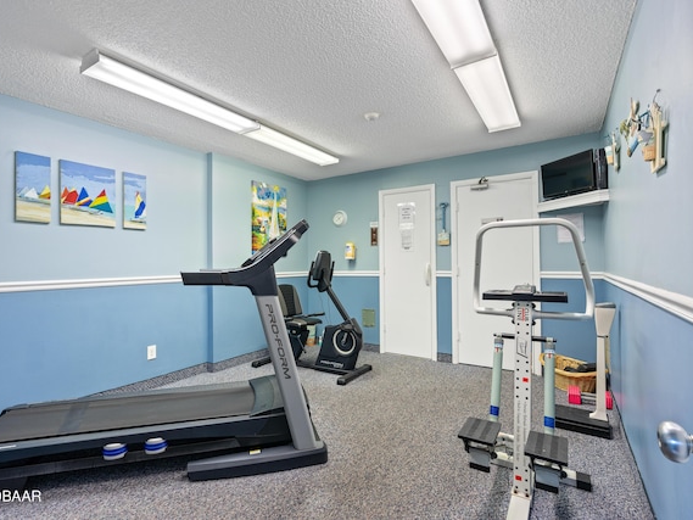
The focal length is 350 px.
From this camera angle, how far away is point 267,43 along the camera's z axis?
199 centimetres

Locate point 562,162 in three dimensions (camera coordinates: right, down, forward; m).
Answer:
(1.99, -0.90, 3.35)

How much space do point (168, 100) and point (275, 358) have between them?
2008 millimetres

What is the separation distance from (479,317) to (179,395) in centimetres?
316

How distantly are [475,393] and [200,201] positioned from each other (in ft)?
11.1

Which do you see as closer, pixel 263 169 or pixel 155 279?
pixel 155 279

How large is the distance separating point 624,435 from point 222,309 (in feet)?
11.9

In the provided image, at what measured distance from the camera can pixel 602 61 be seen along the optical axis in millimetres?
2290

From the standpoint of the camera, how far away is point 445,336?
14.1 ft

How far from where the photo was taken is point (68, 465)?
180 cm

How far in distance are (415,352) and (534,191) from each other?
2299mm

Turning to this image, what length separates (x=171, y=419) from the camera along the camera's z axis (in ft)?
6.72

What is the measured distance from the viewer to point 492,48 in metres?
2.04

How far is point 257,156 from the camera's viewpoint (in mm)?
4104

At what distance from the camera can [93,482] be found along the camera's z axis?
1854 mm

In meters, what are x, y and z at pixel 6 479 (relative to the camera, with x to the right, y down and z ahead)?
(-1.74, 1.12, 1.73)

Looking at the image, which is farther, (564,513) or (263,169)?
(263,169)

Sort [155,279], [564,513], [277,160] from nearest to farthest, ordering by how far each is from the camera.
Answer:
[564,513]
[155,279]
[277,160]

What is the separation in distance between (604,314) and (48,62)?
4.02m

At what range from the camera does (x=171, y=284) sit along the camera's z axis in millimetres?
3514

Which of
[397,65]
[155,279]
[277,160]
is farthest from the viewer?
[277,160]

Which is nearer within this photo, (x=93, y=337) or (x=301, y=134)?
(x=93, y=337)

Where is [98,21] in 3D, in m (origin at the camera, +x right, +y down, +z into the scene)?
(-1.29, -1.23, 1.77)
